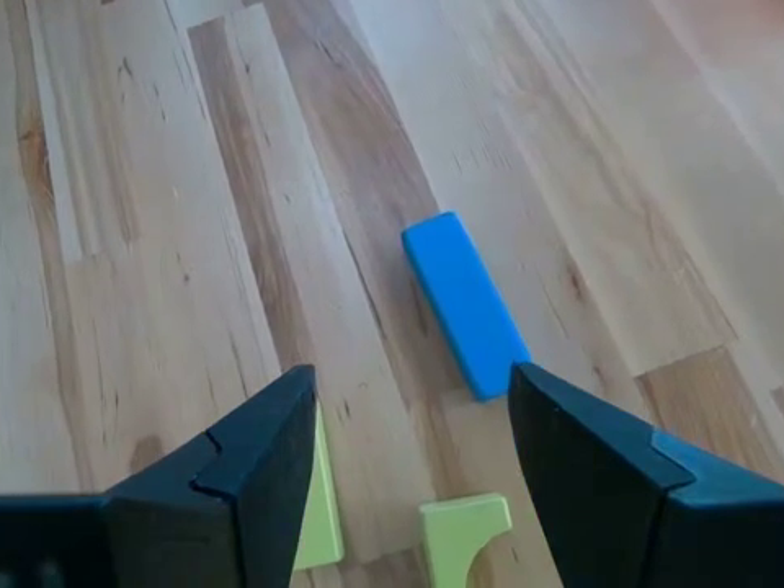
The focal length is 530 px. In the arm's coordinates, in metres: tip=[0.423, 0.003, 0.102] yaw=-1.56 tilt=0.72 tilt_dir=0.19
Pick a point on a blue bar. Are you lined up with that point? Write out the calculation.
Blue bar: pixel (464, 302)
Spot straight below the gripper: (433, 434)
Gap right in the image ≈ 0.015 m
Gap up in the image ≈ 0.048 m
Image right, in the arm's axes = (cos(yaw), sin(yaw)) = (cos(-1.56), sin(-1.56)) = (0.011, -1.000)
Image up, in the arm's axes = (-sin(yaw), cos(yaw)) = (1.000, 0.011)
Move = gap right × image right + gap up × image up = 0.015 × (0.011, -1.000) + 0.048 × (1.000, 0.011) = (0.048, -0.014) m
Goal = tip + move = (0.423, 0.003) + (0.048, -0.014) = (0.471, -0.011) m
Distance to move = √(0.048² + (-0.014)²) = 0.050 m
Lined up (within 0.02 m)? 0.050 ≥ 0.02, so no
